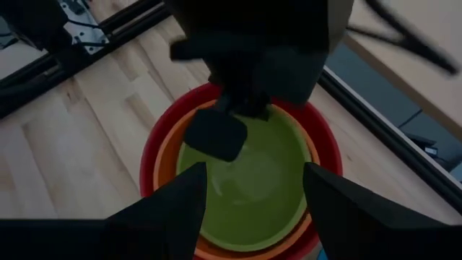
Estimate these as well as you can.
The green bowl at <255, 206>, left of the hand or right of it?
Right
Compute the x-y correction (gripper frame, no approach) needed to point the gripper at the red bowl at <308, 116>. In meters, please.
Right 0.100 meters, down 0.043 meters
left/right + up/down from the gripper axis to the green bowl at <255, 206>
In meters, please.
Right 0.024 meters, down 0.165 meters
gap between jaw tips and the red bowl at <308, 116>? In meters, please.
Approx. 0.252 meters
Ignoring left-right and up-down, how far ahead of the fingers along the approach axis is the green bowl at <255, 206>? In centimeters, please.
Approx. 18.1 centimeters
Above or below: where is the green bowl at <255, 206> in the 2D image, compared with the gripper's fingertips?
Below
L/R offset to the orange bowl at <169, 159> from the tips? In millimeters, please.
Left 98 millimeters
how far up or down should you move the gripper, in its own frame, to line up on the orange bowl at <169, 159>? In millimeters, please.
Down 97 millimeters
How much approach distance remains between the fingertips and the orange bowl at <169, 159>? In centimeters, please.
Approx. 19.6 centimeters
